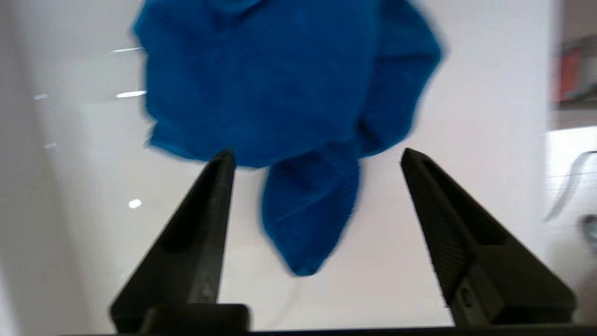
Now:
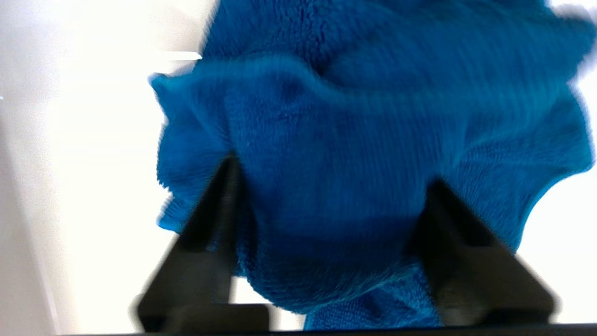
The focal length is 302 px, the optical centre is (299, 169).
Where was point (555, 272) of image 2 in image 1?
[451, 156]
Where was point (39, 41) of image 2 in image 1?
[59, 27]
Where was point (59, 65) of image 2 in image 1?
[72, 42]
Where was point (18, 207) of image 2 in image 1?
[48, 148]
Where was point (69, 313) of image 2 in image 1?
[86, 233]
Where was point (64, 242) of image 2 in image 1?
[80, 173]
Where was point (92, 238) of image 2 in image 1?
[100, 167]
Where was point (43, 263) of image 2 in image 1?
[66, 192]
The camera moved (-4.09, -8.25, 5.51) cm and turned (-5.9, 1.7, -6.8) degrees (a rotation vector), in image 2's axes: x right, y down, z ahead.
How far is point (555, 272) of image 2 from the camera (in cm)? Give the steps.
Same point in image 1: (451, 156)
Lens distortion: small
With the camera's turn undone = (451, 156) rotated by (5.9, -1.7, 6.8) degrees = (443, 143)
Shift in y = 143 − 272 = -129 px
Pixels from centre = 143 − 169 = -26 px
Depth = (focal length × move down − pixels from centre × move ahead) ÷ shift = (302 × (-8.25) − (-26) × 5.51) ÷ (-129) = (-2491.5 − (-143.26)) ÷ (-129) = -2348.24 ÷ (-129) = 18.2 cm
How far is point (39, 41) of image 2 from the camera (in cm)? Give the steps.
Same point in image 1: (59, 27)
Lens distortion: small
With the camera's turn undone = (59, 27) rotated by (5.9, -1.7, 6.8) degrees = (50, -48)
Shift in y = -48 − 41 = -89 px
Pixels from centre = -48 − 169 = -217 px
Depth = (focal length × move down − pixels from centre × move ahead) ÷ shift = (302 × (-8.25) − (-217) × 5.51) ÷ (-89) = (-2491.5 − (-1195.67)) ÷ (-89) = -1295.83 ÷ (-89) = 14.6 cm
